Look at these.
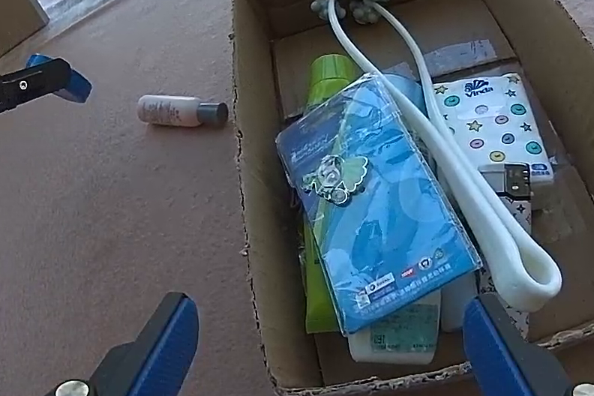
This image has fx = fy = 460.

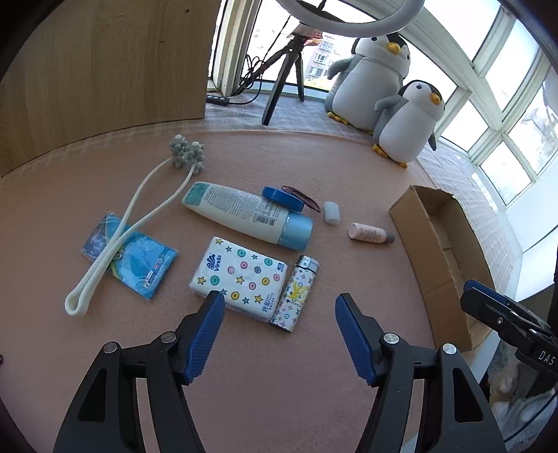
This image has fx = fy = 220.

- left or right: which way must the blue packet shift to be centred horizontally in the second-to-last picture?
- left
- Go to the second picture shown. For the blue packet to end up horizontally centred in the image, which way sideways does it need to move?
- right
